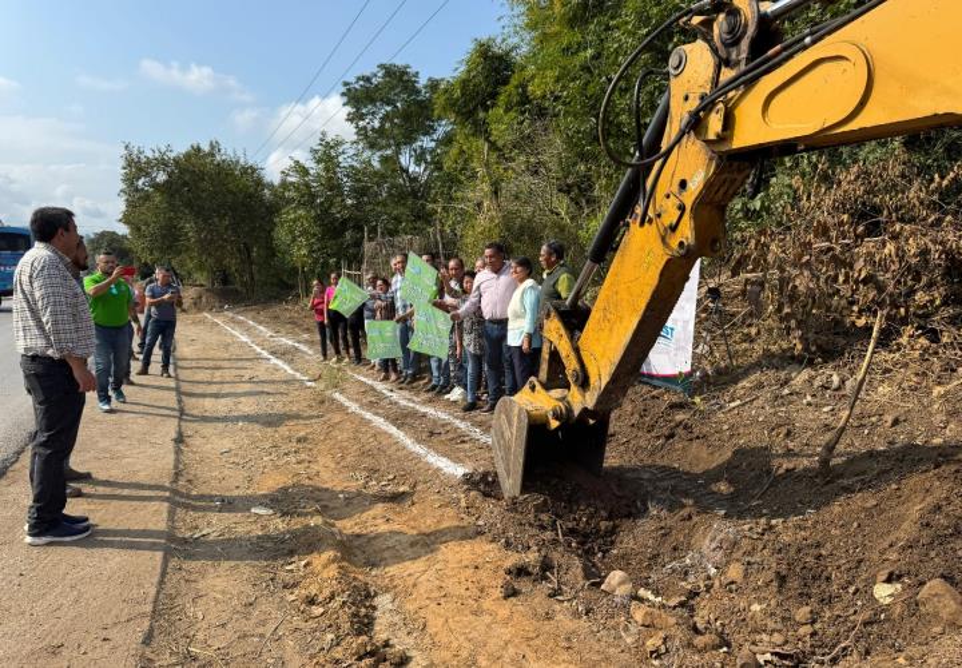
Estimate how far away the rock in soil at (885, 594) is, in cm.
307.6
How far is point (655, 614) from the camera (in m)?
3.189
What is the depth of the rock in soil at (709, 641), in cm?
297.3
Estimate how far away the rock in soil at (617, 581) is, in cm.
357.6
